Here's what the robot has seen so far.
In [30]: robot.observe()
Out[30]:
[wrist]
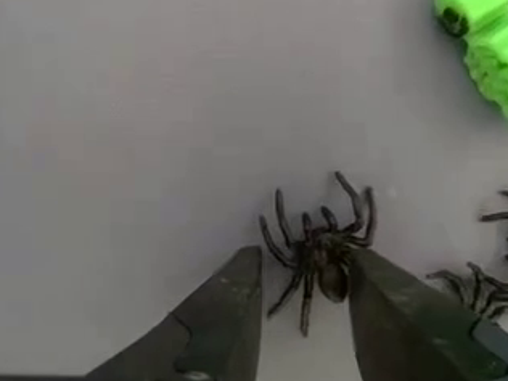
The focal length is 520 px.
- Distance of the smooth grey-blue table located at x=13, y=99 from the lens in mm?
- The depth is 97 mm.
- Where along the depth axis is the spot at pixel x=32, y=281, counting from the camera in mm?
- Roughly 103 mm.
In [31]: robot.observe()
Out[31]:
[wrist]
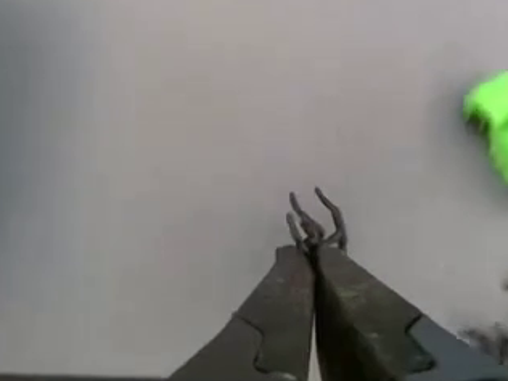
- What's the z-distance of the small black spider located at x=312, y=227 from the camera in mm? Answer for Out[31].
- Estimated at 122 mm.
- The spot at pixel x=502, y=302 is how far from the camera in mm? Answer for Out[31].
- I'd estimate 126 mm.
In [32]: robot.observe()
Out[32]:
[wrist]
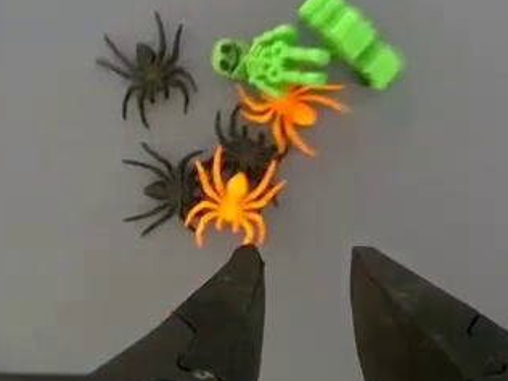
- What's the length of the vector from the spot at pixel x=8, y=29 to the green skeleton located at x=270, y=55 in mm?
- 89 mm
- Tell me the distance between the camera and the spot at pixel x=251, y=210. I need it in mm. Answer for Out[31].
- The spot at pixel x=251, y=210 sits about 121 mm away.
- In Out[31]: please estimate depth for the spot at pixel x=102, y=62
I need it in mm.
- Depth: 117 mm.
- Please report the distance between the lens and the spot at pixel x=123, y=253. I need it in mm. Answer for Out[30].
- I'd estimate 104 mm.
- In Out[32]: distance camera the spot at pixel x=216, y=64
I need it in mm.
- It's roughly 160 mm from the lens.
